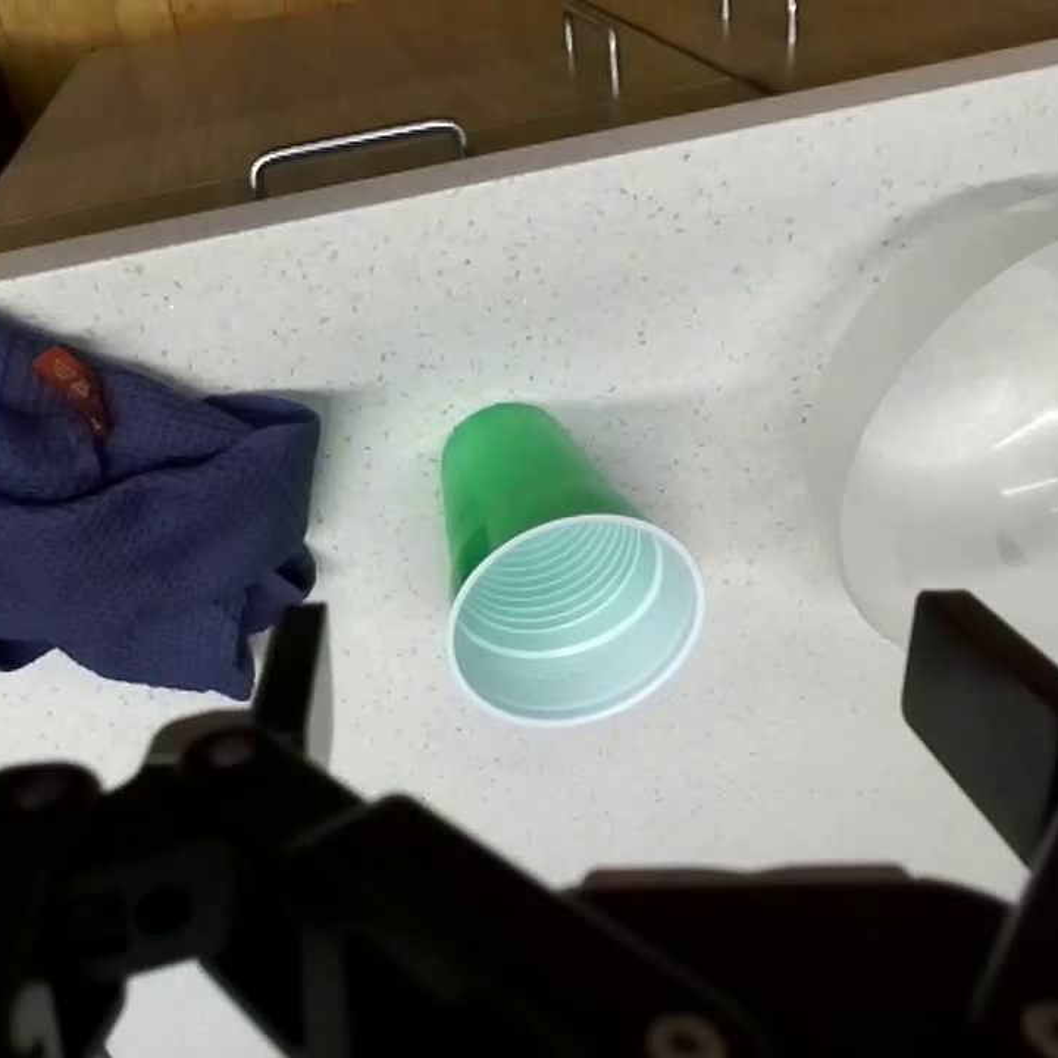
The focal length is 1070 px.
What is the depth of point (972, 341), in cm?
46.7
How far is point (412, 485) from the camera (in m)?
0.47
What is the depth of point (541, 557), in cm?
44.4
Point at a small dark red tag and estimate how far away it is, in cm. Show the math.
Position in the image: (59, 365)
Edges: (46, 351), (111, 423)
Span in pixels = √((111 - 46)² + (423 - 351)²) = 97 px
True span ≈ 3.5 cm
Depth = focal length × true span / span in pixels = 1070 × 3.5 / 97 = 38.6 cm
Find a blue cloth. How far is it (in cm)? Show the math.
Position in the image: (110, 553)
Edges: (57, 649), (139, 373)
Span in pixels = √((139 - 57)² + (649 - 373)²) = 288 px
True span ≈ 11.5 cm
Depth = focal length × true span / span in pixels = 1070 × 11.5 / 288 = 42.7 cm
